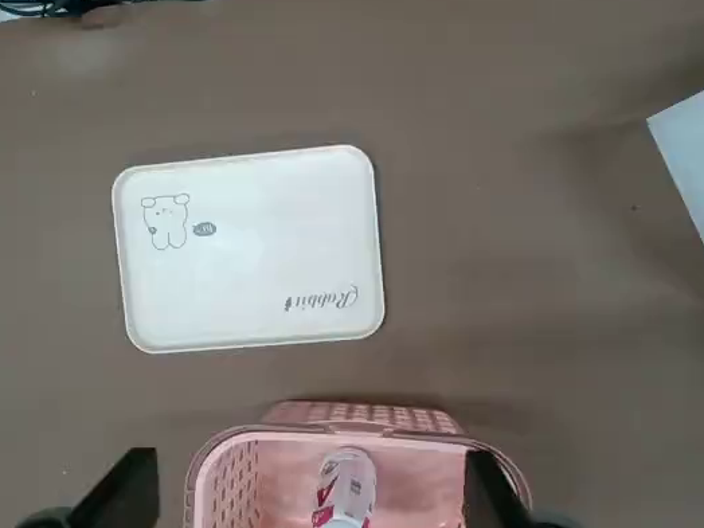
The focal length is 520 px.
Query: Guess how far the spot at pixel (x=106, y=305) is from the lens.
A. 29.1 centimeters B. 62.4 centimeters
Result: B
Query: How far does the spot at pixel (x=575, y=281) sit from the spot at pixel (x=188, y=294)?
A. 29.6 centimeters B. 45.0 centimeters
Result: B
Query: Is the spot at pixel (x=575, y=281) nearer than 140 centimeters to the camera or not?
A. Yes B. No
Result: A
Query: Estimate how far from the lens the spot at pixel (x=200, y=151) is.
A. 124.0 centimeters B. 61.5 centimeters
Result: B
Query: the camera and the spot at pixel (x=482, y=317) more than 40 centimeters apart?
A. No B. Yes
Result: B
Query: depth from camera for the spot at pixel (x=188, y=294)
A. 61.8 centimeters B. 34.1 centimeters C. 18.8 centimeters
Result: A
